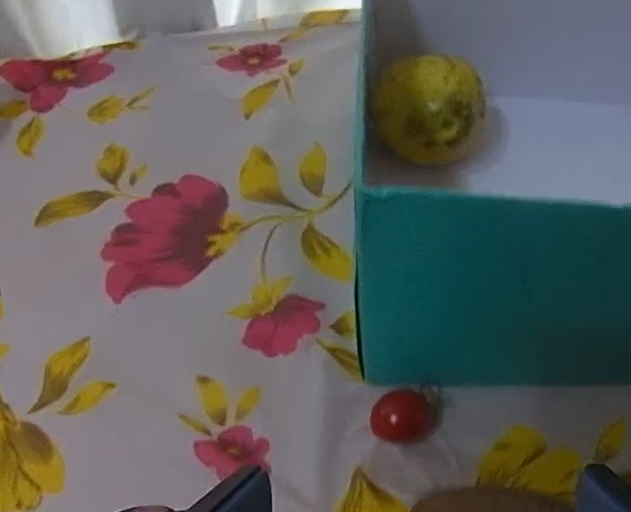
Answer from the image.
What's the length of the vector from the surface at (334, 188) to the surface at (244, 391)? roughly 126 millimetres
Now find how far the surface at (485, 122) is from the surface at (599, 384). It comes to 181 millimetres.
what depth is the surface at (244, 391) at The depth is 287 millimetres.
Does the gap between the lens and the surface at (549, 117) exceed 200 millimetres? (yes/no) Yes.
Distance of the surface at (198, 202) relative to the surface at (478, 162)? Somewhere around 153 millimetres.
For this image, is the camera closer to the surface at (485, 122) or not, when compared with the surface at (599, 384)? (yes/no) No.
